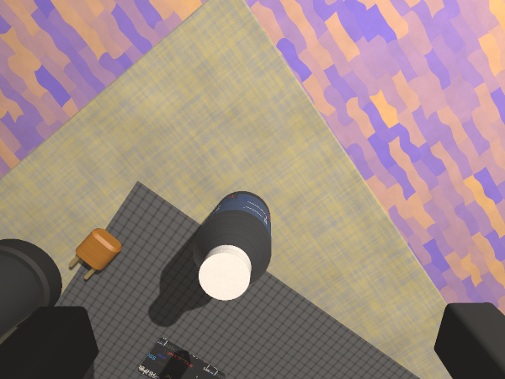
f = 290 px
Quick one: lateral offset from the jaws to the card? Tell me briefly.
Best guess: 98 mm to the left.
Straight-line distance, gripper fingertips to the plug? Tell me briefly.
It measures 259 mm.
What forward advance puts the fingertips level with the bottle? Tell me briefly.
Around 99 mm forward.
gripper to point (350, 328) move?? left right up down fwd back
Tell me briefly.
About 92 mm to the right, 187 mm down and 184 mm forward.
